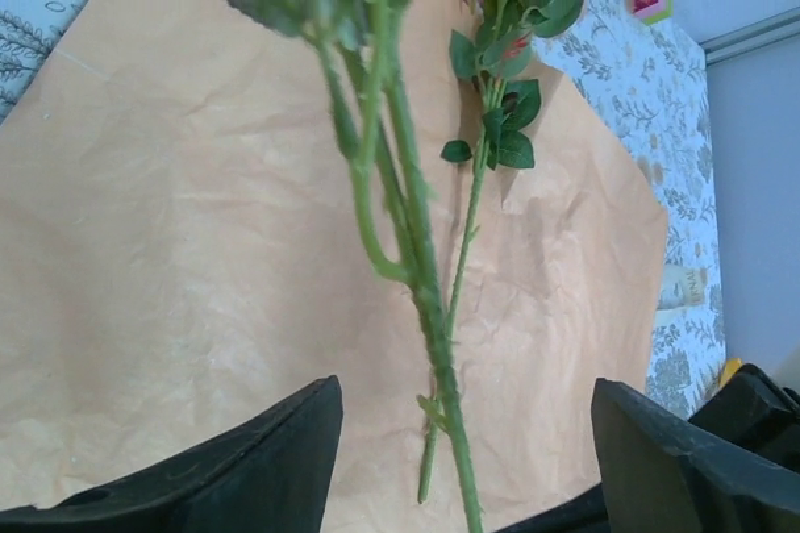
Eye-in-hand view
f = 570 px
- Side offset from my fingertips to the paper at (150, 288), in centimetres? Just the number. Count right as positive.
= -14.0
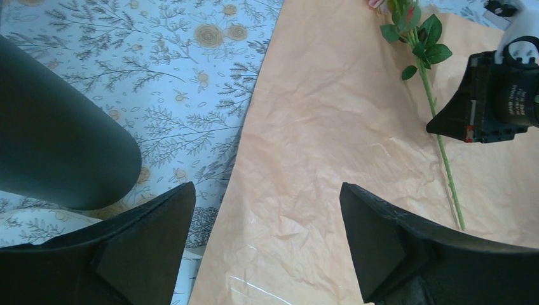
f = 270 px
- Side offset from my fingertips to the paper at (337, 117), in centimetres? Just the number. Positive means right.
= 9.5
